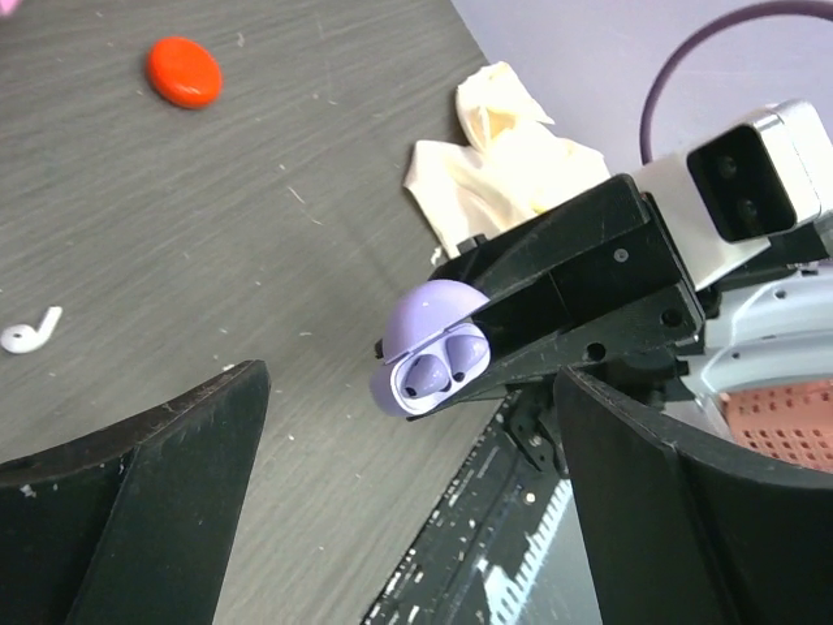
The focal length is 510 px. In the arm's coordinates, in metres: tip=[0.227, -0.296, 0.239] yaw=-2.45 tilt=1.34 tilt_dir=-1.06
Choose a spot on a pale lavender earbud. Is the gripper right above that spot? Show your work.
Pale lavender earbud: pixel (426, 378)
Spot straight below the gripper: (187, 450)
Error right in the image ≈ 0.018 m
Error up in the image ≈ 0.005 m
Image right, in the arm's axes = (cos(yaw), sin(yaw)) = (cos(-2.45), sin(-2.45)) = (-0.770, -0.638)
Image up, in the arm's axes = (-sin(yaw), cos(yaw)) = (0.638, -0.770)
Move = error right * image right + error up * image up = 0.018 * (-0.770, -0.638) + 0.005 * (0.638, -0.770) = (-0.011, -0.015) m
New position = tip + move = (0.227, -0.296) + (-0.011, -0.015) = (0.216, -0.311) m
Distance to move = sqrt((-0.011)^2 + (-0.015)^2) = 0.019 m
Lined up (within 0.02 m)? 0.019 < 0.02, so yes
